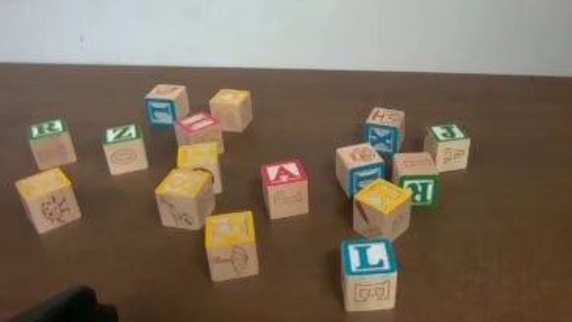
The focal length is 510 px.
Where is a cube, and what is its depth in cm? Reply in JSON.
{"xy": [366, 255], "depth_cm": 30.2}
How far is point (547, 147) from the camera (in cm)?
47.8
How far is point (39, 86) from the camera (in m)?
0.58
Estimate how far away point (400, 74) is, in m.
0.62
